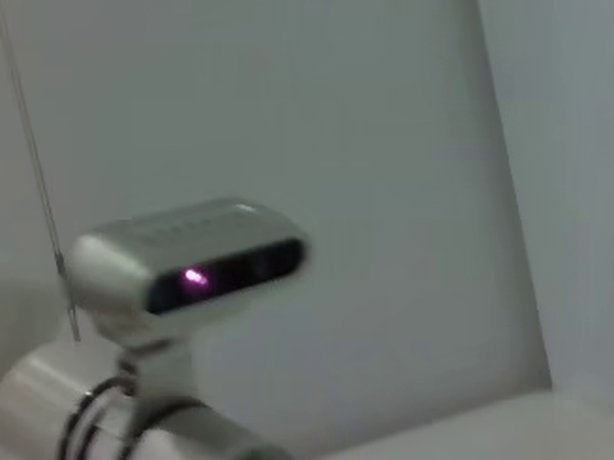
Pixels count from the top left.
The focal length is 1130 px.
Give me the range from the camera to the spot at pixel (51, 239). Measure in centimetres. 76.2 centimetres
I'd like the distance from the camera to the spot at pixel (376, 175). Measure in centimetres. 82.2 centimetres
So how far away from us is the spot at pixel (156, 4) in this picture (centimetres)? 76.2 centimetres
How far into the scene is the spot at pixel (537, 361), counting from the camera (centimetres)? 87.9 centimetres
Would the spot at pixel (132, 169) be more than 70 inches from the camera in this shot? no
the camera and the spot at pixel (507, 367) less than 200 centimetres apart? yes
